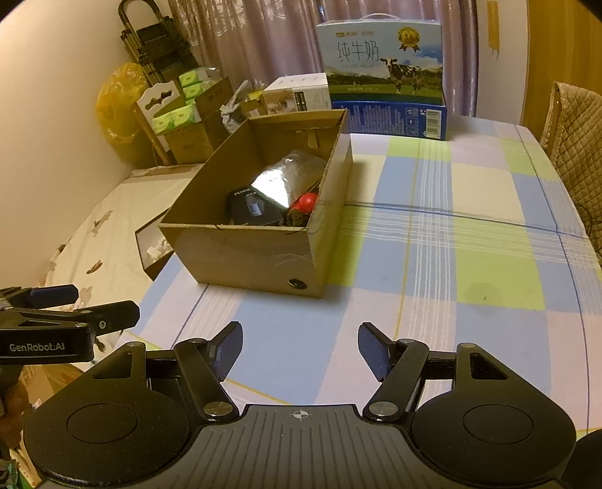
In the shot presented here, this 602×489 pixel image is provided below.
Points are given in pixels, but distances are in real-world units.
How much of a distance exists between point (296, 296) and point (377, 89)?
0.50m

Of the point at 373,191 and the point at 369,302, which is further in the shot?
the point at 373,191

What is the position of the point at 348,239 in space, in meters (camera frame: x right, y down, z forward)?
(0.077, -0.032, 0.436)

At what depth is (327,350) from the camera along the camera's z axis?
1.064 feet

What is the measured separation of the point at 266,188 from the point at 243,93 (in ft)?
3.45

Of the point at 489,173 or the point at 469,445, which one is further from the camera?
the point at 489,173

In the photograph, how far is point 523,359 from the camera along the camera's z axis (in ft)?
0.81

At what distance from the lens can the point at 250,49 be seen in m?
1.41

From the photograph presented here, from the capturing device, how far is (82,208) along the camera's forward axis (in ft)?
4.23

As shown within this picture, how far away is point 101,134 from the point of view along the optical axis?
4.106 ft

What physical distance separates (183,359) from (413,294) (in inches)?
12.92

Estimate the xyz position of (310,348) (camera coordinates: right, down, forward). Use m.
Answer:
(0.013, 0.108, 0.330)

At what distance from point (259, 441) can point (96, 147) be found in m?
1.84

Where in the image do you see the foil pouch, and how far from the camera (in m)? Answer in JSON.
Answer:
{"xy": [282, 179], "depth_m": 0.461}

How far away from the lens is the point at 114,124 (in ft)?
3.95

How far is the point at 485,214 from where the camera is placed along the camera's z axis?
0.41 meters

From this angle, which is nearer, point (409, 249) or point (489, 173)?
point (409, 249)

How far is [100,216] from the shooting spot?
4.218 feet
